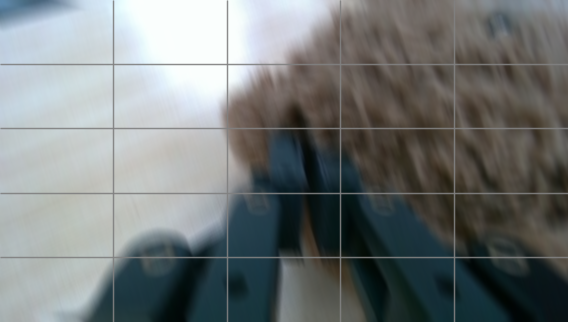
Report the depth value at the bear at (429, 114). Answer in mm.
91
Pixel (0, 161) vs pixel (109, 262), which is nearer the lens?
pixel (109, 262)
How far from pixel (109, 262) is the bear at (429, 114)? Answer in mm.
163
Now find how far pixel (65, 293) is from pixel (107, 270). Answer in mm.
21
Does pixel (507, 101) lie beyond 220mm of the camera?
no
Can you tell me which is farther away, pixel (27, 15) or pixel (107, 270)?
pixel (27, 15)
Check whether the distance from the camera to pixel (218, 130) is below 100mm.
no
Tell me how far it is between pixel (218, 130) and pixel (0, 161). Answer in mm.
135
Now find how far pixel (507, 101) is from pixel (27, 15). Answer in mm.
375
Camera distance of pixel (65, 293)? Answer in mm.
142
